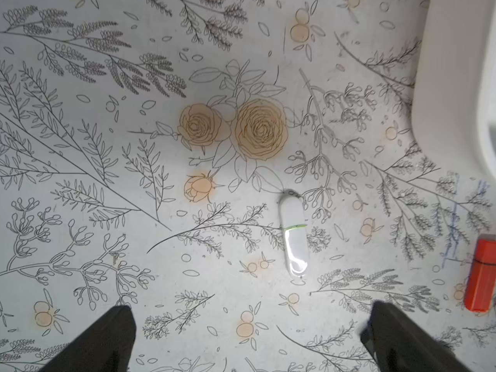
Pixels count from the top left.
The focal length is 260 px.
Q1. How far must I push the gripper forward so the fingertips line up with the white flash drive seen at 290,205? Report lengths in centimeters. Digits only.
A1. 8.6

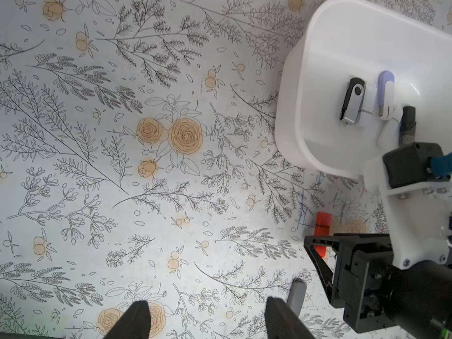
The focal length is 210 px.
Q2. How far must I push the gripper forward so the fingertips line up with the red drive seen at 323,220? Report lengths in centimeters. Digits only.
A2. 16.7

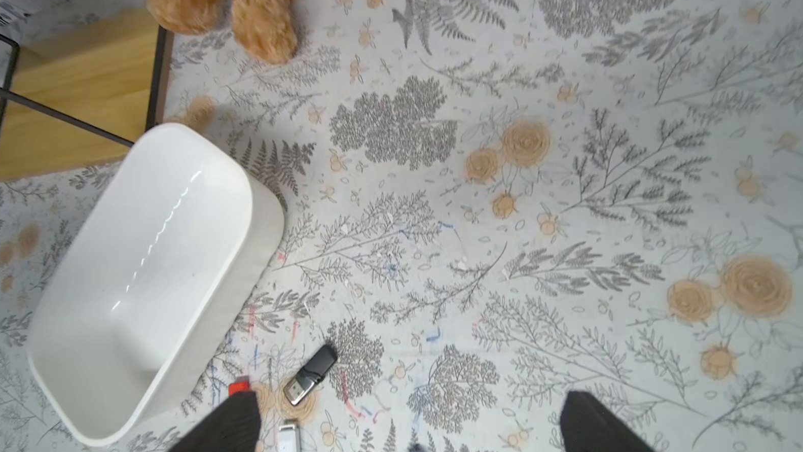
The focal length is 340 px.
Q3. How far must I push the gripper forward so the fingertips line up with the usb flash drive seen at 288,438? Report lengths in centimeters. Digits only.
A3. 12.1

